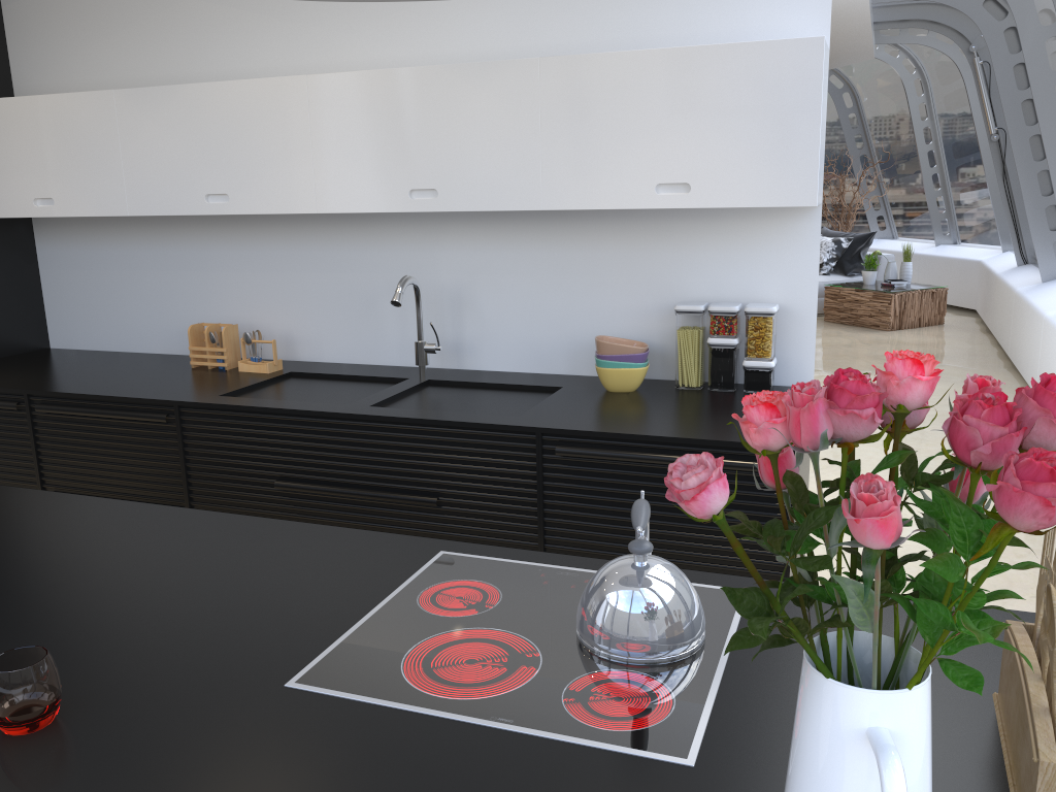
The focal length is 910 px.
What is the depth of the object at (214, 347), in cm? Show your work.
Endpoints: (188, 345), (240, 345)
Actual span: about 22.7 cm
Span in the image = 240 - 188 = 52 px
Distance from the camera = focal length * actual span / span in the image = 910 * 22.7 / 52 = 397.2 cm
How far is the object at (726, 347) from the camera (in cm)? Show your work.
Endpoints: (677, 350), (774, 350)
Actual span: about 35.6 cm
Span in the image = 774 - 677 = 97 px
Distance from the camera = focal length * actual span / span in the image = 910 * 35.6 / 97 = 334.0 cm
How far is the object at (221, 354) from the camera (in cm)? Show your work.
Endpoints: (220, 328), (221, 369)
Actual span: about 18.0 cm
Span in the image = sqrt((221 - 220)^2 + (369 - 328)^2) = 41 px
Distance from the camera = focal length * actual span / span in the image = 910 * 18.0 / 41 = 399.5 cm
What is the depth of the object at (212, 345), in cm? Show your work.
Endpoints: (214, 330), (215, 366)
Actual span: about 15.8 cm
Span in the image = sqrt((215 - 214)^2 + (366 - 330)^2) = 36 px
Distance from the camera = focal length * actual span / span in the image = 910 * 15.8 / 36 = 399.4 cm
